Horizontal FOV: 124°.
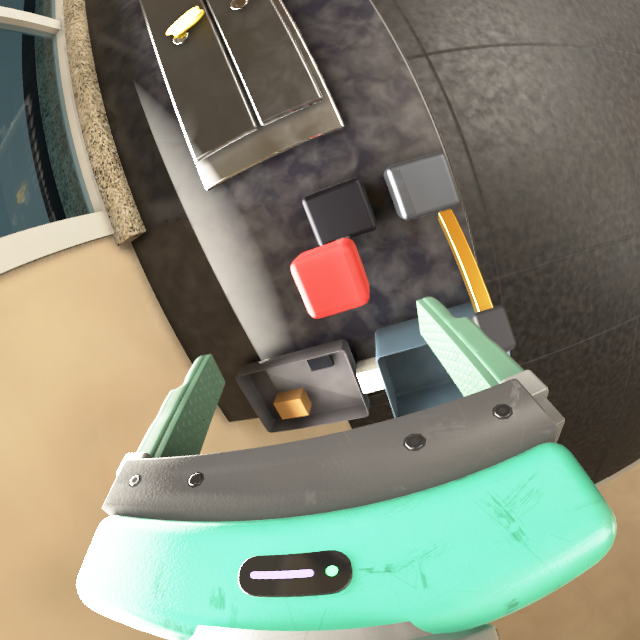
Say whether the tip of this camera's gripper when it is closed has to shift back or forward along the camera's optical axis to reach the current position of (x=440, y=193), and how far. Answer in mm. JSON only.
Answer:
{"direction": "forward", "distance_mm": 243}

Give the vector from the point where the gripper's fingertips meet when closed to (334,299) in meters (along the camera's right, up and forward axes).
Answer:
(0.014, 0.028, 0.074)

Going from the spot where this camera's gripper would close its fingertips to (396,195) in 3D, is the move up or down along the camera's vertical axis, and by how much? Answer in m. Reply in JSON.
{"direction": "up", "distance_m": 0.201}

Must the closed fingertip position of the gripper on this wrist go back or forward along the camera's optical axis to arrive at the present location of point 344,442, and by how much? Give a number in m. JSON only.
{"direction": "back", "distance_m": 0.092}

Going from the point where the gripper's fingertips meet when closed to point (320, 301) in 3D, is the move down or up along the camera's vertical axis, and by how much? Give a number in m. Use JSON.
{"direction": "up", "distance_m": 0.027}

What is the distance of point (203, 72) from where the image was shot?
39.1 centimetres

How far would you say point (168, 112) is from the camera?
45.6cm

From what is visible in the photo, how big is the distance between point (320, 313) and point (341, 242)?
58 mm

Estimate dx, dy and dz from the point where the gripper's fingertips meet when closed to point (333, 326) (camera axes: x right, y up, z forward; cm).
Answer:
(3.0, -0.1, 45.0)

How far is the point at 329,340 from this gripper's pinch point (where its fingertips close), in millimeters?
467

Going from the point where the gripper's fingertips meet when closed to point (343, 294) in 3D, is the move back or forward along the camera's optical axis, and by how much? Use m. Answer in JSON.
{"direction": "forward", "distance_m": 0.071}

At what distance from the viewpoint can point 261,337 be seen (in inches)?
25.17

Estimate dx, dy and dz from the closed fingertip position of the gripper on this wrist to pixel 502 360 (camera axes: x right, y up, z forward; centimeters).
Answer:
(6.3, -0.1, -6.8)

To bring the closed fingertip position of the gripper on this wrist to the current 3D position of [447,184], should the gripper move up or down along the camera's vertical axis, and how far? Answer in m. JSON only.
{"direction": "up", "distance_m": 0.218}

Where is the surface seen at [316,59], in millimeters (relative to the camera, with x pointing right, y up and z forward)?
(-6, 471, 389)

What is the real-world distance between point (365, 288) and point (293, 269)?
0.057 meters

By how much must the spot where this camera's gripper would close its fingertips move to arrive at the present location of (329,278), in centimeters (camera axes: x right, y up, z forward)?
(1.0, 4.4, 6.7)

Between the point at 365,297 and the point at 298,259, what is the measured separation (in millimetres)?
59

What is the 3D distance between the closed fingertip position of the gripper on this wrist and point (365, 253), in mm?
412

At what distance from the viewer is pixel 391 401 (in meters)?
0.534
